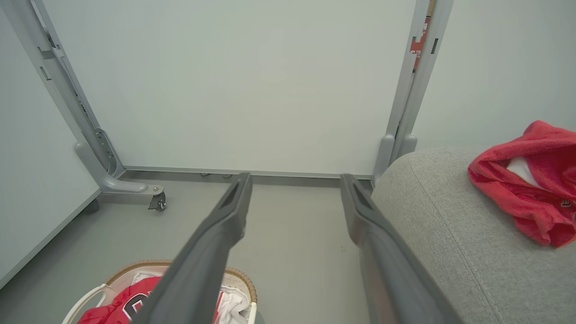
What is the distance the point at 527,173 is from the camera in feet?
0.789

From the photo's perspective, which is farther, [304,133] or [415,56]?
[304,133]

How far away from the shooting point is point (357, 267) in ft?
1.873

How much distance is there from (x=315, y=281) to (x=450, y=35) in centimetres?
69.0

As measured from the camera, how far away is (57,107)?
580 mm

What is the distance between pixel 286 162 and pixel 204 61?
1.294 feet

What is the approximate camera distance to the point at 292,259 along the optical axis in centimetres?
59.4

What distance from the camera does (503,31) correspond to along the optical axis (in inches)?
19.77

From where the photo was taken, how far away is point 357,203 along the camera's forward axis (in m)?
0.089

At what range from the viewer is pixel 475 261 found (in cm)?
23.2

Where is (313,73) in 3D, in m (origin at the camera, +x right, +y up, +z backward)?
(0.071, 0.241, -0.601)

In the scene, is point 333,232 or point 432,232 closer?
point 432,232

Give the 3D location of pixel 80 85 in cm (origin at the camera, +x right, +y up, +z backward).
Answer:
(-65.3, 24.0, -67.2)

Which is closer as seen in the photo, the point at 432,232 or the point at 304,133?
the point at 432,232

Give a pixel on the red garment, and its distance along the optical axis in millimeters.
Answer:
(526, 180), 239 millimeters

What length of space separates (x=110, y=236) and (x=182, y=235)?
9.05 inches

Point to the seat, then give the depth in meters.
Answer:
(450, 225), 0.276 meters

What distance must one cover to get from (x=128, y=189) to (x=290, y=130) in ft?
1.878

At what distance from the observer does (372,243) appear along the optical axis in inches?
2.87
